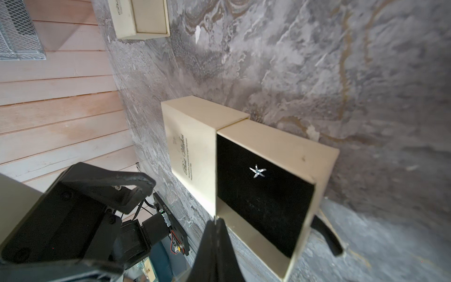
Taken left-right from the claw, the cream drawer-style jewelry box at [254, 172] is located 2.3 cm right.
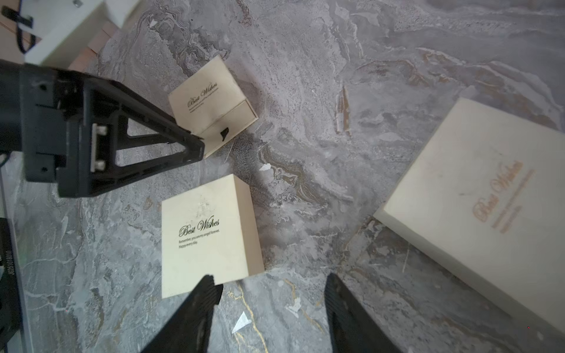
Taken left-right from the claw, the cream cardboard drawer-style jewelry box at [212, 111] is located 6.2 cm left.
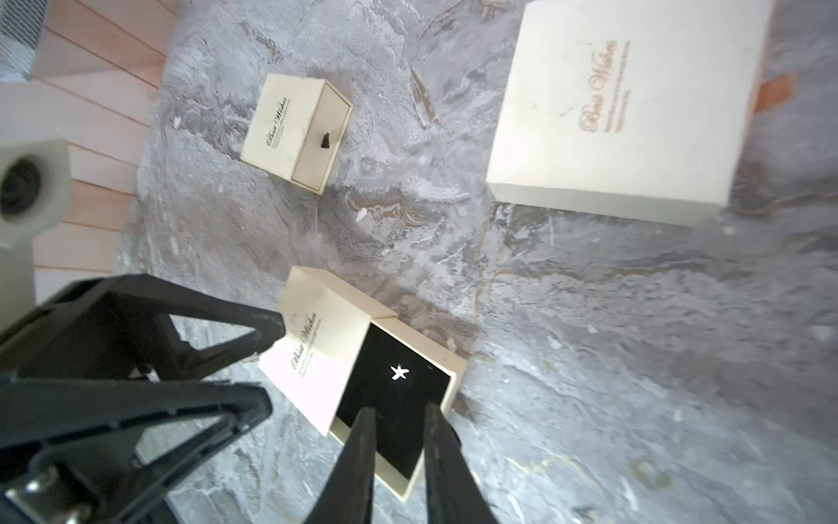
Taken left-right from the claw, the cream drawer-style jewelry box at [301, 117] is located 8.4 cm left.
